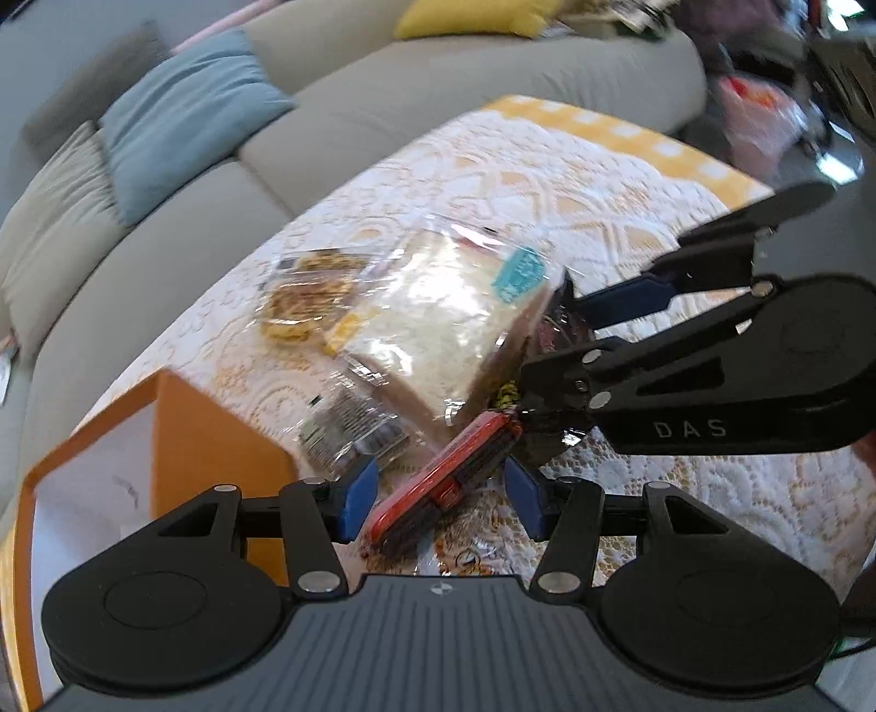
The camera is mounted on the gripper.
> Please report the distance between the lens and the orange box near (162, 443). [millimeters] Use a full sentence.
The depth of the orange box near (162, 443) is 139 mm.
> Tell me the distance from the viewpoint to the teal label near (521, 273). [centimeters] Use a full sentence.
The z-distance from the camera to the teal label near (521, 273) is 23 cm.
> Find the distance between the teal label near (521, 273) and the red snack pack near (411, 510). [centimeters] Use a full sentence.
The teal label near (521, 273) and the red snack pack near (411, 510) are 15 cm apart.
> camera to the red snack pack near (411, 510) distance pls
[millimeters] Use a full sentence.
In camera coordinates, the red snack pack near (411, 510) has a depth of 167 mm.
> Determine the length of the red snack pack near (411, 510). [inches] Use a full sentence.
Judging from the image, the red snack pack near (411, 510) is about 3 in long.
